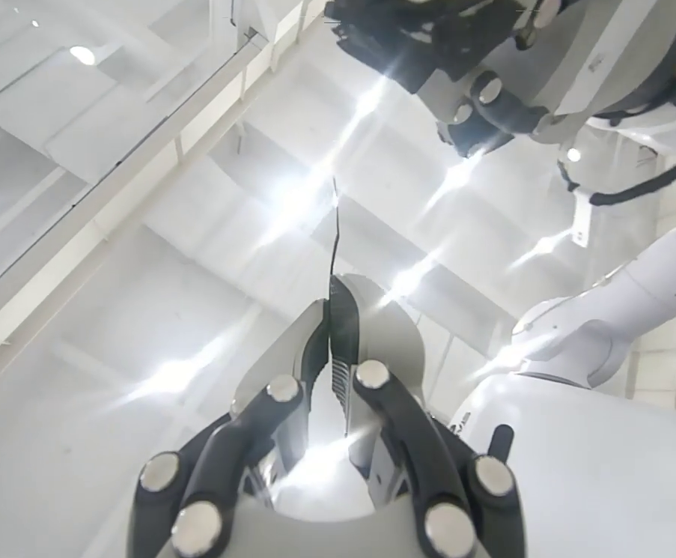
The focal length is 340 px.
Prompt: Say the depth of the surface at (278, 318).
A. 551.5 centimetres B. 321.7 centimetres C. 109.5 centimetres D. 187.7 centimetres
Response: B

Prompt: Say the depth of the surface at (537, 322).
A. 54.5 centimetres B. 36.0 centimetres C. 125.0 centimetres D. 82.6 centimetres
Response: A

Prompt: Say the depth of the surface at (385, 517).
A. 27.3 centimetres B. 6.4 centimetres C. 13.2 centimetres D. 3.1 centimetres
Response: B

